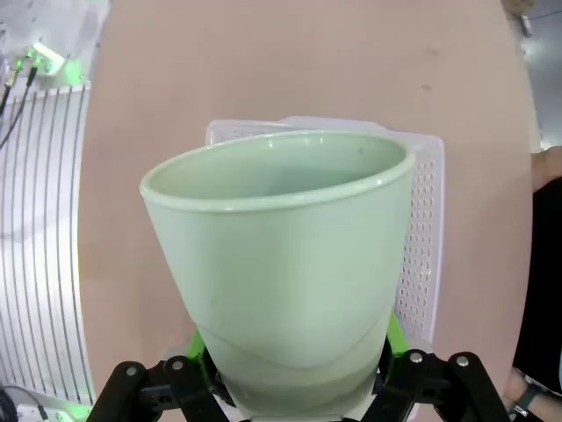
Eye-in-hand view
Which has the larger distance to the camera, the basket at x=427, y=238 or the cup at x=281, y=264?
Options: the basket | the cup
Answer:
the basket
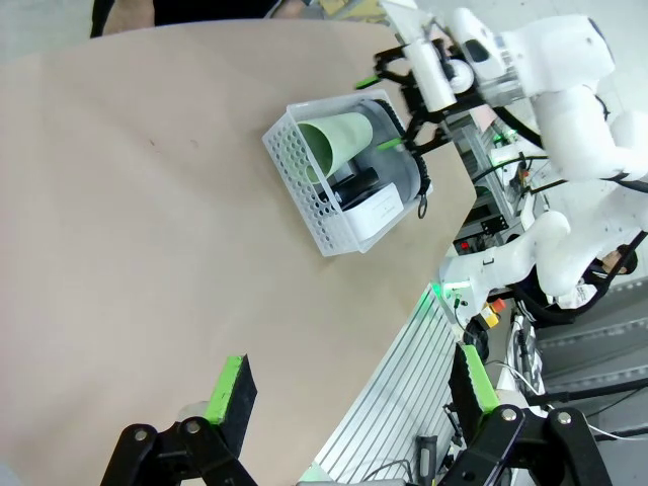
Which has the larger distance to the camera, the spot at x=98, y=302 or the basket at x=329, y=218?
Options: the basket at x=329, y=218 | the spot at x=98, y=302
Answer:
the basket at x=329, y=218
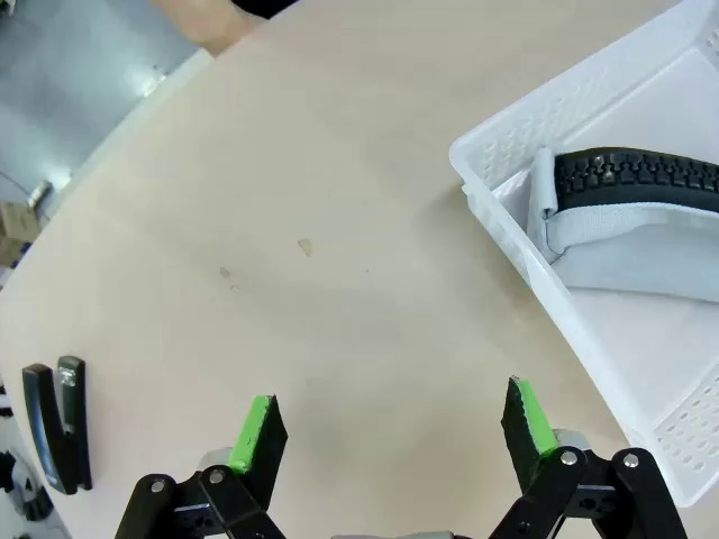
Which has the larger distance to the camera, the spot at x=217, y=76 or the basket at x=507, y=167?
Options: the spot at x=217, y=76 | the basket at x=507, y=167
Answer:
the spot at x=217, y=76
